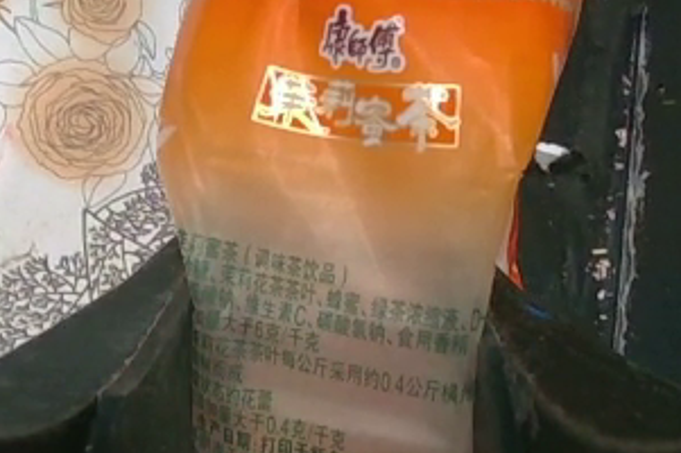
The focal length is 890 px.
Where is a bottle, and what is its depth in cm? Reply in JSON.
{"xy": [383, 7], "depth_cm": 9.8}
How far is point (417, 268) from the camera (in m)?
0.095
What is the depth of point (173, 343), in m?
0.094
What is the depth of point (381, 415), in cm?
9.6
